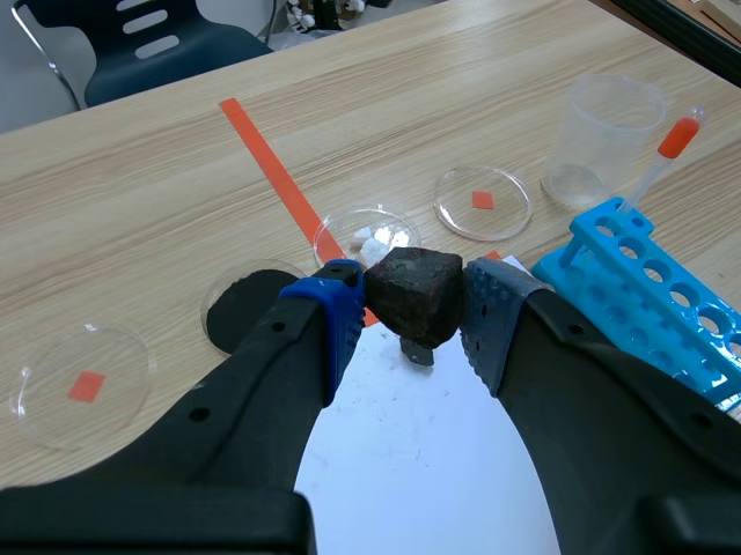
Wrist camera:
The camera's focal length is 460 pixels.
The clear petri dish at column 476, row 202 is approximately 0.092 metres in width.
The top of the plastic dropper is 0.158 metres above the tabletop.
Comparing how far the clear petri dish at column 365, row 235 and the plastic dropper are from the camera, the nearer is the plastic dropper.
